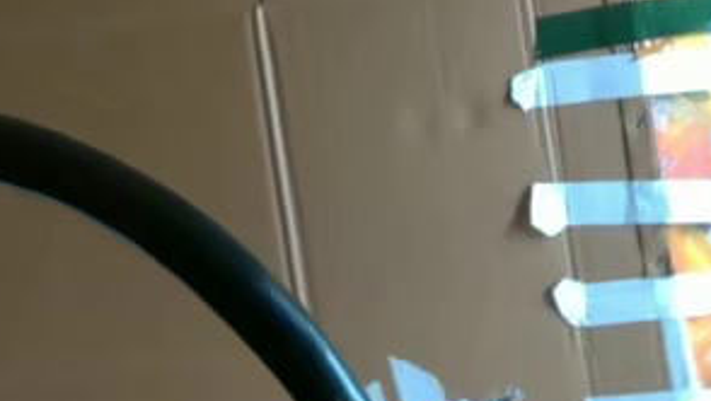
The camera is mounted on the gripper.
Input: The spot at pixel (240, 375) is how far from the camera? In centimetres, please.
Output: 90.8
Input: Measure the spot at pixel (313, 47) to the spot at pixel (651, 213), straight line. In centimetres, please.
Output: 43.6
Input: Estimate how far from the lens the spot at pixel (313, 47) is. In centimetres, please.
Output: 89.1
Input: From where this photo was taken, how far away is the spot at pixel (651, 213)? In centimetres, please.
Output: 89.1
